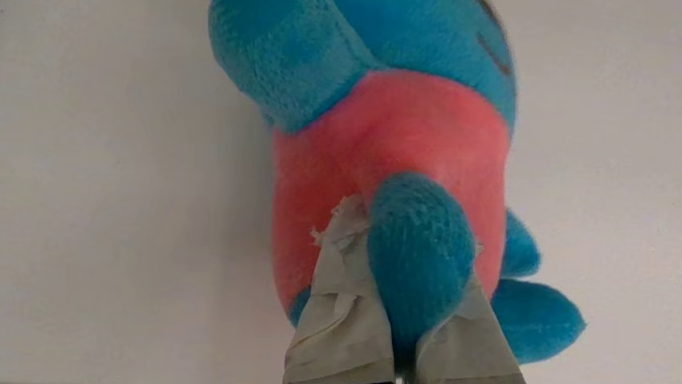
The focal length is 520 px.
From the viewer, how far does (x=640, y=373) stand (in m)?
0.22

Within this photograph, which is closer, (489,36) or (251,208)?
(489,36)

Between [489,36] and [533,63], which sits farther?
[533,63]

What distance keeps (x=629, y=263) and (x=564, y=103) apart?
0.273 feet

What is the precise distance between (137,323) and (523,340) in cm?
13.9

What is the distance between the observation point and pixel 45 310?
0.623 ft

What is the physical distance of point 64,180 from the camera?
0.21m

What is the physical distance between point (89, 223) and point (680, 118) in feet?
0.94

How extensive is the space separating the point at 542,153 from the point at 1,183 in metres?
0.23

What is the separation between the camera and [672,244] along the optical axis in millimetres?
245

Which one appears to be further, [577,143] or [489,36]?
[577,143]

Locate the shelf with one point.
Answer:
[66, 220]

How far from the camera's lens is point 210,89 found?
0.758 ft

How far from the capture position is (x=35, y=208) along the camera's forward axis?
20.1 cm

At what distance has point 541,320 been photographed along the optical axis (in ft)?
0.48

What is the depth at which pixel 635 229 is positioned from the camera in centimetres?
24.4

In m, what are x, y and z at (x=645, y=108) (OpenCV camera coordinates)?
(0.156, -0.042, 0.269)

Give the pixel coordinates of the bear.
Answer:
(386, 124)

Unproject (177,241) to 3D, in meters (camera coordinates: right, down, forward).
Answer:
(-0.066, 0.020, 0.206)
